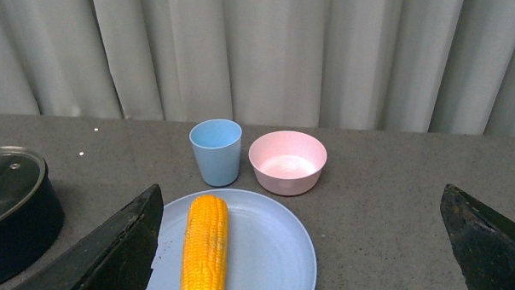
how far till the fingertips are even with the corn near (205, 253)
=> That'd be 16.6 cm.
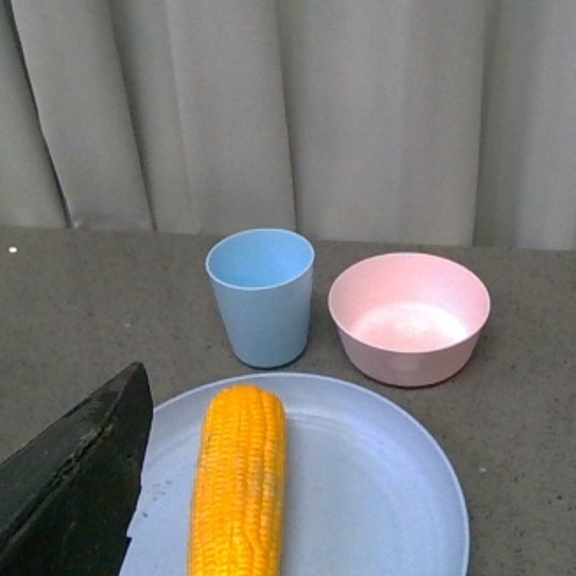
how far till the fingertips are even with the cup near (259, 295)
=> That'd be 31.2 cm.
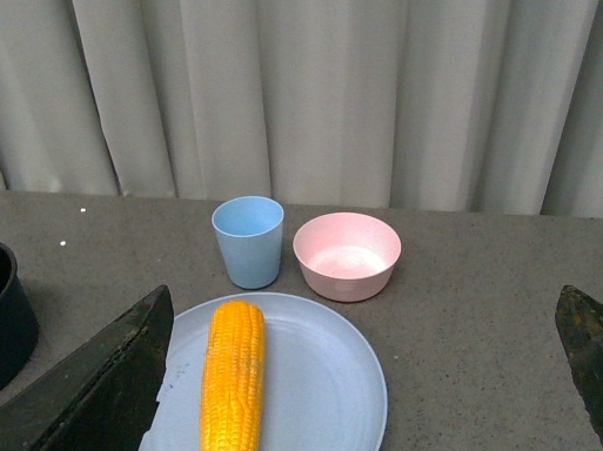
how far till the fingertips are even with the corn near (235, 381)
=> That'd be 16.6 cm.
